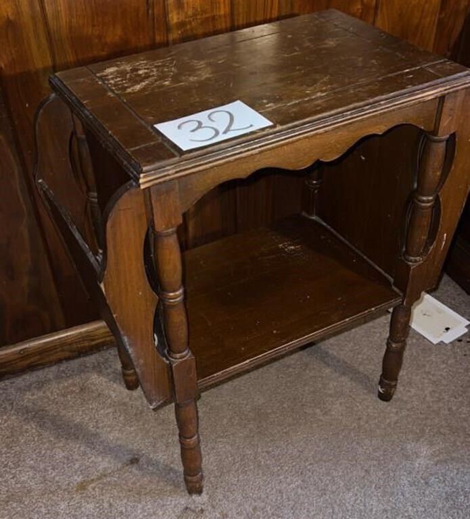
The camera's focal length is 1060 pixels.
distant one of the lower shelf at (x=275, y=294), the white paper tag at (x=213, y=125) = the lower shelf
viewer distance to the spot at (x=402, y=111) = 152 cm
the spot at (x=280, y=231) depth from viewpoint = 197 cm
the spot at (x=143, y=86) distance from lens = 154 cm
the spot at (x=171, y=324) z distance from camera = 152 cm
the white paper tag at (x=213, y=125) → the lower shelf at (x=275, y=294) length = 46 cm
